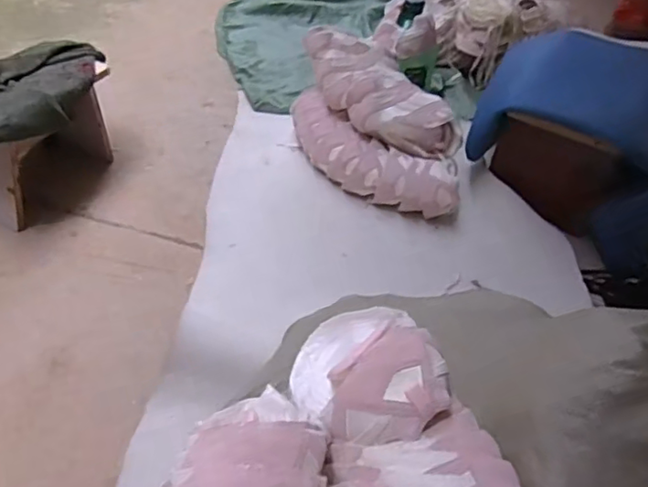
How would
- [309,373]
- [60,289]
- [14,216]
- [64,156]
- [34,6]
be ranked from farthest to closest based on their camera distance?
1. [34,6]
2. [64,156]
3. [14,216]
4. [60,289]
5. [309,373]

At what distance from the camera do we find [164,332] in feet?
3.37

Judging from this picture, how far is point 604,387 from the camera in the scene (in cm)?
60.4

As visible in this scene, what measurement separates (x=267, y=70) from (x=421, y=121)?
0.66m

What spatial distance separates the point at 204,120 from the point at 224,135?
0.306 ft

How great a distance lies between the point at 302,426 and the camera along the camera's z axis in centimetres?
54.4

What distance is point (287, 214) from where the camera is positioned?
1340 mm

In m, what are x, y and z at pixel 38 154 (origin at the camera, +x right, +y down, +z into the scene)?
(-0.637, -0.199, 1.305)

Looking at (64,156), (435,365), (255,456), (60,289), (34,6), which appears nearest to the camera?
(255,456)

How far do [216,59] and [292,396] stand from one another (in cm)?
150.0

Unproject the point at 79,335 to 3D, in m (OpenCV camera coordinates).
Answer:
(-0.418, 0.157, 1.003)

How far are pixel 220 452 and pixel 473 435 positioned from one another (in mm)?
232

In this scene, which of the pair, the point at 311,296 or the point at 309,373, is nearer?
the point at 309,373

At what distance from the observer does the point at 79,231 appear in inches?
48.37

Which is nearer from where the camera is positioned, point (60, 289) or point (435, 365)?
point (435, 365)

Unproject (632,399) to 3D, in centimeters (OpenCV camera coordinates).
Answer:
(30.2, 15.2, 60.0)

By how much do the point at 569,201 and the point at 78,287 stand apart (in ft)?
3.47

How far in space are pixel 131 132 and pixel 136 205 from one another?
1.024 ft

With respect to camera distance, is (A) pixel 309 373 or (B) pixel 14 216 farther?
(B) pixel 14 216

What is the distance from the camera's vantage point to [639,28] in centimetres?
247.1

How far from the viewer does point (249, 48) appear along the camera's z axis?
6.507 ft

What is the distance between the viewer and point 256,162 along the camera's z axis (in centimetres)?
145.6

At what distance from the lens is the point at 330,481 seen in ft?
1.86
